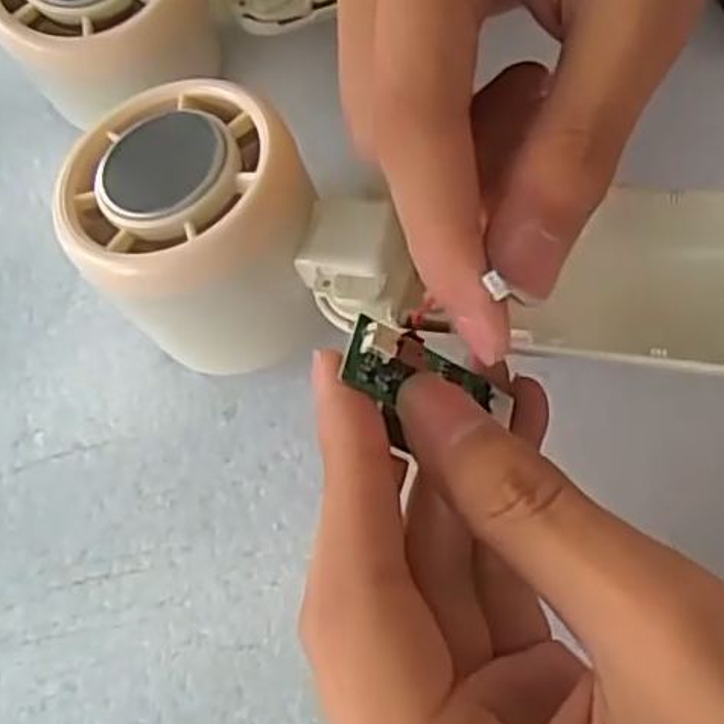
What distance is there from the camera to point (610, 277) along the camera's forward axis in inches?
7.30

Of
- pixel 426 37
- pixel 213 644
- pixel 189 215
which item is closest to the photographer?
pixel 426 37

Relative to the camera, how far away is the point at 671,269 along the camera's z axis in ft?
0.606

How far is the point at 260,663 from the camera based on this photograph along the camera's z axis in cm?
22.1

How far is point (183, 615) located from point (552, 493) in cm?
10.7

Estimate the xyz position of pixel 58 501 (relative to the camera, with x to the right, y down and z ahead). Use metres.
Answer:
(-0.075, 0.032, 0.236)

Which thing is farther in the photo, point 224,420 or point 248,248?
point 224,420

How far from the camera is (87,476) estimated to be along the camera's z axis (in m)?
0.237

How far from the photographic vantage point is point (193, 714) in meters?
0.221

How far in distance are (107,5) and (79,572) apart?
140 millimetres

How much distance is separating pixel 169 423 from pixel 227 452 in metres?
0.018

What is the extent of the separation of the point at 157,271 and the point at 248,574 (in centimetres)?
8.1

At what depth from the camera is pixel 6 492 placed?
0.239m

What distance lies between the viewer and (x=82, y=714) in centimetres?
22.4

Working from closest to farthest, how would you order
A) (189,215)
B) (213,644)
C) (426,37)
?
(426,37) → (189,215) → (213,644)

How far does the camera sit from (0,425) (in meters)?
0.243

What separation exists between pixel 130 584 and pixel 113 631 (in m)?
0.011

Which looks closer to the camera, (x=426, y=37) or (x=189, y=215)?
(x=426, y=37)

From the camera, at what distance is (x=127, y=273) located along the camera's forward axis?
0.613 ft

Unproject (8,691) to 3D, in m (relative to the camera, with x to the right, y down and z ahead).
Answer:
(-0.081, 0.073, 0.226)

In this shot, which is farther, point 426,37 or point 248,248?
point 248,248

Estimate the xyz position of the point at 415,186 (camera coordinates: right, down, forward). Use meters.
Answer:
(0.010, -0.033, 0.159)

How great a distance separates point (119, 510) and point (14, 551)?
2.7cm
